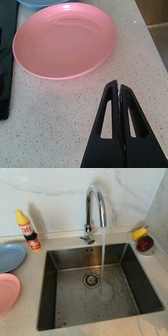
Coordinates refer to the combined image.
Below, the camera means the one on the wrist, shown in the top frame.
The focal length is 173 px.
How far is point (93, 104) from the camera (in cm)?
29.0
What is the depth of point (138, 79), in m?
0.306
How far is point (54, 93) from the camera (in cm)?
30.5
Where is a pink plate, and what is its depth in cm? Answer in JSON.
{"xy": [64, 41], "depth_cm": 36.1}
